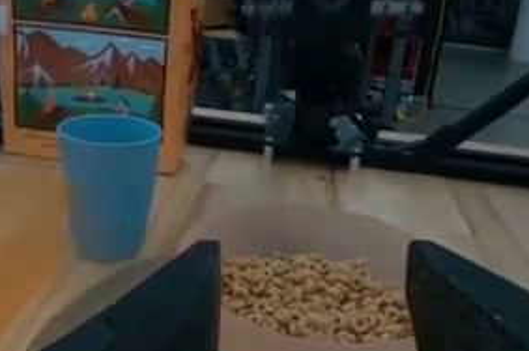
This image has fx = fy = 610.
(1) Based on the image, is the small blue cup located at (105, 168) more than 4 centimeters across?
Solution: Yes
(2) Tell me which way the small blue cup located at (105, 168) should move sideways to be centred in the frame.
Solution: Right
